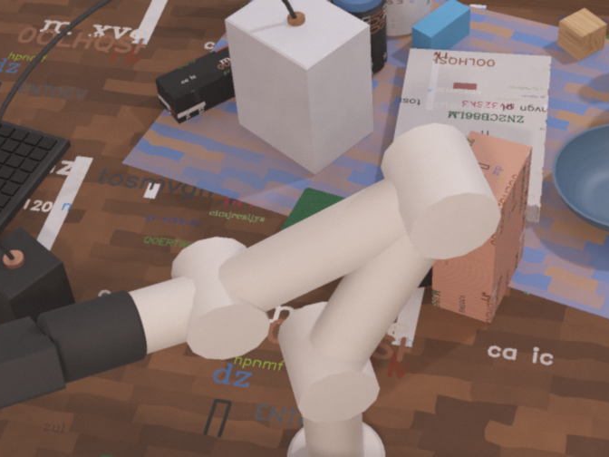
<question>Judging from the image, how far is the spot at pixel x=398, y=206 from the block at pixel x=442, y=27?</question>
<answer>approx. 0.64 m</answer>
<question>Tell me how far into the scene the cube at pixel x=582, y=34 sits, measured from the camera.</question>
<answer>approx. 1.49 m</answer>
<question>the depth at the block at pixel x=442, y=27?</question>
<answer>approx. 1.51 m</answer>
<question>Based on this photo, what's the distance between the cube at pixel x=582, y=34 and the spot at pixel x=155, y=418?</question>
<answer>approx. 0.66 m</answer>
